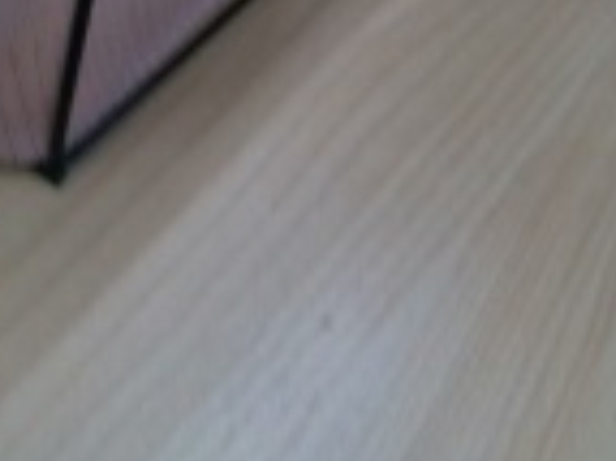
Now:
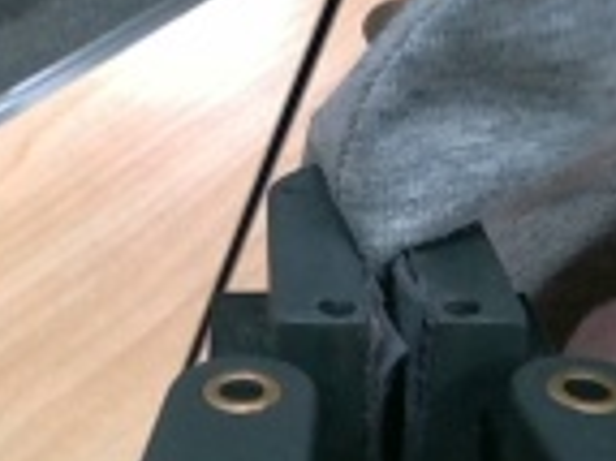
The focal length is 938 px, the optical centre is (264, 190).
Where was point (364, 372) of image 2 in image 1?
on the gripper
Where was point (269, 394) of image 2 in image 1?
on the gripper
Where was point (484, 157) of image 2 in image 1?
out of view
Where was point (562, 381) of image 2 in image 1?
on the gripper
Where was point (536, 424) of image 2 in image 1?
on the gripper
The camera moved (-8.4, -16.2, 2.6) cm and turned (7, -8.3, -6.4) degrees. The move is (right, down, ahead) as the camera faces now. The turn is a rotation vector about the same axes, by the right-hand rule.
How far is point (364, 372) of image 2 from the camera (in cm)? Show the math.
Same point in image 1: it moves with the camera, so can't triangulate
Estimated depth ~ 8.1 cm
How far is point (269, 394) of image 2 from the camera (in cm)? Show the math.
Same point in image 1: it moves with the camera, so can't triangulate
Estimated depth ~ 7.1 cm
